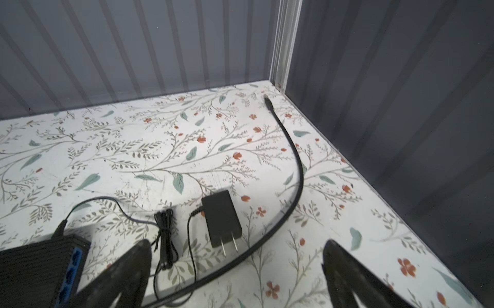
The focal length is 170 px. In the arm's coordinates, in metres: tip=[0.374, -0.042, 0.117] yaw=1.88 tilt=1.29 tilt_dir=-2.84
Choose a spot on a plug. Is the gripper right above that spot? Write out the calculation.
Plug: at (222, 218)
Going straight down, the gripper lands at: (234, 292)
Offset right in the image ≈ -0.014 m
Offset up in the image ≈ 0.057 m
Image right, in the arm's axes = (cos(yaw), sin(yaw)) = (cos(1.88), sin(1.88)) = (-0.304, 0.953)
Image up, in the arm's axes = (-sin(yaw), cos(yaw)) = (-0.953, -0.304)
Move = offset right · image right + offset up · image up = -0.014 · (-0.304, 0.953) + 0.057 · (-0.953, -0.304) = (-0.050, -0.031) m
New position = tip + move = (0.374, -0.042) + (-0.050, -0.031) = (0.324, -0.073) m
Length of the move = √((-0.050)² + (-0.031)²) = 0.059 m
Lined up (within 0.02 m)? 0.059 ≥ 0.02, so no
